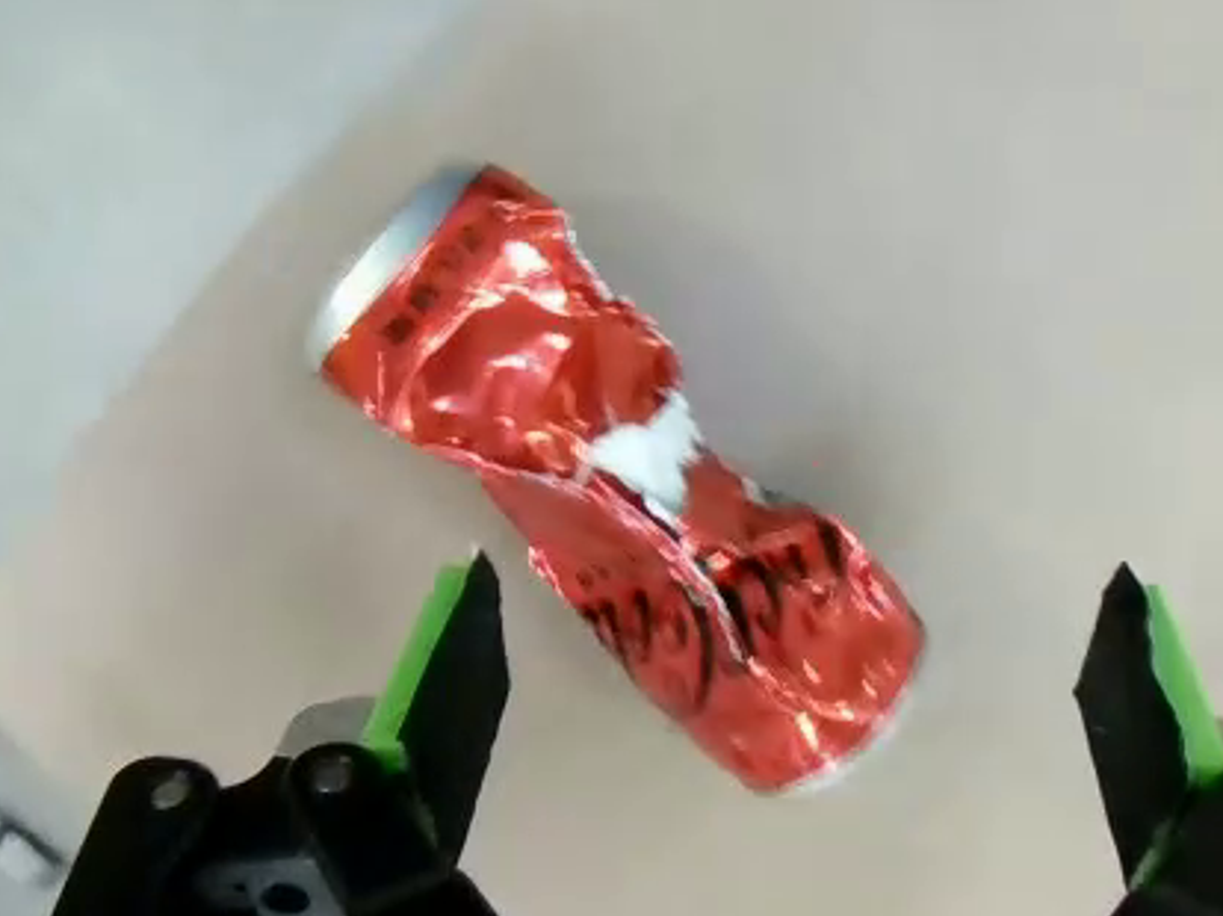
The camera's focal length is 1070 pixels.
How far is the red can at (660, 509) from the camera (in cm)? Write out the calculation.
Physical size ≈ 12.6 cm
Edge pixels: (381, 235), (881, 726)
Size in the image = √((881 - 381)² + (726 - 235)²) = 701 px
Depth = focal length · physical size / size in the image = 1070 · 12.6 / 701 = 19.2 cm
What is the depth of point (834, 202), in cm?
22.7
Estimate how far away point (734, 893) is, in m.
0.247
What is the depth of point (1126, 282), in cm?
23.7
